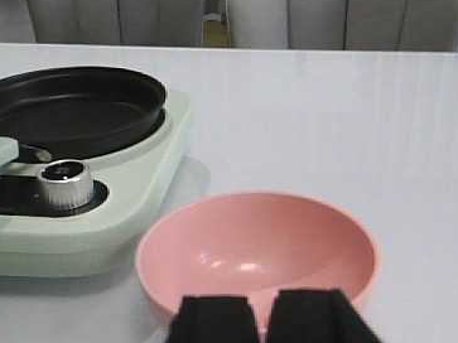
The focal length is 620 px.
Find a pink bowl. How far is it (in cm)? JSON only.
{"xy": [252, 245], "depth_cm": 39.6}
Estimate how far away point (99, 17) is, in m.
1.749
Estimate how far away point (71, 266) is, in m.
0.374
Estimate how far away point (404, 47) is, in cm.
125.0
